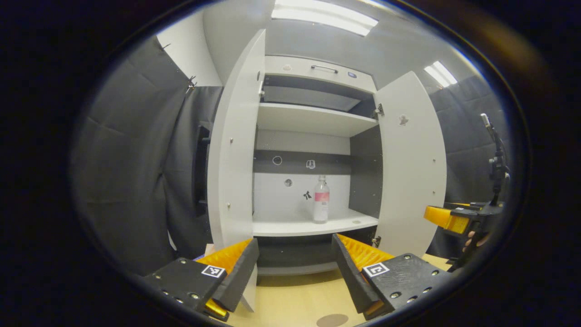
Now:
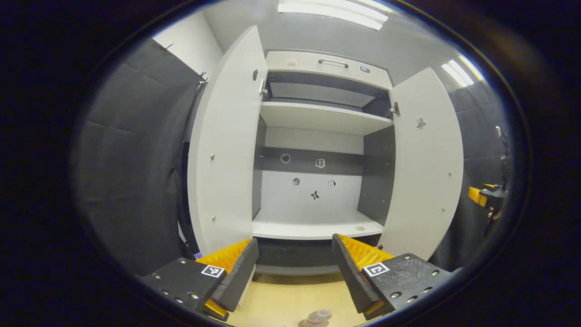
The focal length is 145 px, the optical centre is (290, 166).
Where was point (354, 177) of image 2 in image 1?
[343, 176]
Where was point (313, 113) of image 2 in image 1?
[306, 115]
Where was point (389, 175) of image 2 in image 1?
[377, 171]
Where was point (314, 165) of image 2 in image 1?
[305, 166]
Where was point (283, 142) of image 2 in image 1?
[274, 144]
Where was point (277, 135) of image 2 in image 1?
[268, 138]
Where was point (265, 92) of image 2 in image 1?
[263, 94]
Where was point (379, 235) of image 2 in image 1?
[375, 227]
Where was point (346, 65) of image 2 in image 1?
[335, 71]
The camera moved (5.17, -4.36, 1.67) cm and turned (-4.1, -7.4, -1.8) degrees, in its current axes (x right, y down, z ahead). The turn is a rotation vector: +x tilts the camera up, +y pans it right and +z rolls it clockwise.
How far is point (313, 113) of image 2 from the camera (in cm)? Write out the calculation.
Same point in image 1: (306, 115)
Lens distortion: too large to triangulate
Depth ≈ 47.1 cm
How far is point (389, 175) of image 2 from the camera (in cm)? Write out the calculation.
Same point in image 1: (377, 171)
Lens distortion: too large to triangulate
Depth ≈ 47.1 cm
